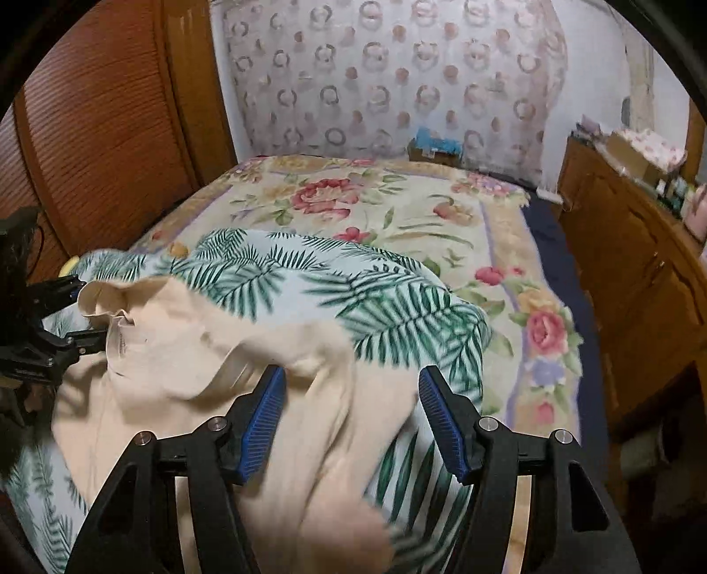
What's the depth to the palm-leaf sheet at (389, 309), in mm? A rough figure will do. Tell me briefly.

154mm.

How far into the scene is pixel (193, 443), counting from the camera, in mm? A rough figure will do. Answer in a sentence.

Pixel (193, 443) sits about 62mm away.

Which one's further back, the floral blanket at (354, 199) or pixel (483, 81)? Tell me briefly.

pixel (483, 81)

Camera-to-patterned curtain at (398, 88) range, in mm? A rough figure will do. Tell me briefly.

Roughly 1274mm.

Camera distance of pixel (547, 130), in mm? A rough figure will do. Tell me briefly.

About 1106mm from the camera.

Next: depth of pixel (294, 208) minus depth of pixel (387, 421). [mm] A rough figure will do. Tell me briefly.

by 733mm

